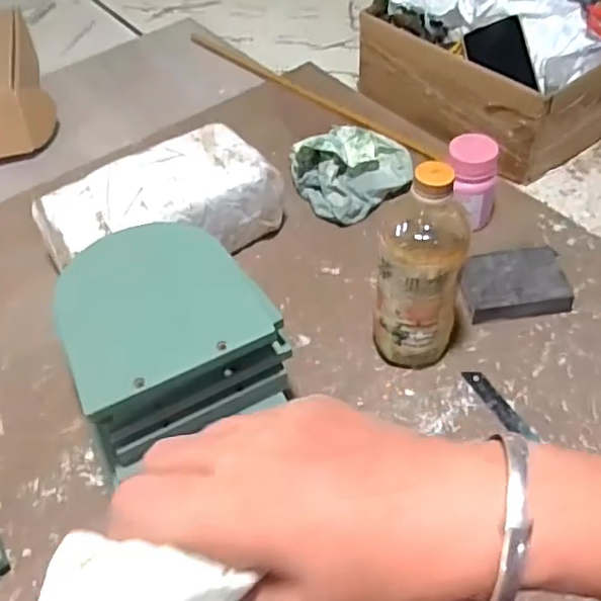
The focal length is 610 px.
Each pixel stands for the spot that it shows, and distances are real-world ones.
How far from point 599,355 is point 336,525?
0.476 meters

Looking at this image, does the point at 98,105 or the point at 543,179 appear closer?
the point at 543,179

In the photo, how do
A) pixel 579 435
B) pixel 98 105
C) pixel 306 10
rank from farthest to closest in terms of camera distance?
pixel 306 10, pixel 98 105, pixel 579 435

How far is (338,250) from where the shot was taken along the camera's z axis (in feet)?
2.293

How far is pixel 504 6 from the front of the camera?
825 millimetres

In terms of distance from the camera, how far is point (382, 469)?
20.0 cm

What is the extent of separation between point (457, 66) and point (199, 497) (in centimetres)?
70.2

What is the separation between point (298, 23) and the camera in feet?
3.696

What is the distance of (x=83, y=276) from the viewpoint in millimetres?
488

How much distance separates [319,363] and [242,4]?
0.826 m

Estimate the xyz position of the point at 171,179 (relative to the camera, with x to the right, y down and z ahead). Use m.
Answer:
(-0.132, -0.124, 0.630)

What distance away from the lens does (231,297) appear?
47.7 centimetres

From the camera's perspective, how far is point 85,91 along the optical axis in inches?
38.45

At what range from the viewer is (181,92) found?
0.954 meters

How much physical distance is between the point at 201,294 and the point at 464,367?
0.265 m

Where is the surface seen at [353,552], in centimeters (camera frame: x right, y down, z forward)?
(1.6, 7.6, 18.6)

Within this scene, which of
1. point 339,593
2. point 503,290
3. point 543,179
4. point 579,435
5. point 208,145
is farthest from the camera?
point 543,179

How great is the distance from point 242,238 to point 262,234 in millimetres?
25

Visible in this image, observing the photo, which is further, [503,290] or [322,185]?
[322,185]

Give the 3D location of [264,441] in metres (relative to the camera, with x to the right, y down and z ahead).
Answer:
(-0.012, 0.048, 0.207)

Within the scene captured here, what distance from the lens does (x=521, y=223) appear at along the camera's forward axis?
0.714 metres

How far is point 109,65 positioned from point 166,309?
0.724 meters

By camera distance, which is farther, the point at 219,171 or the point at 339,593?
the point at 219,171
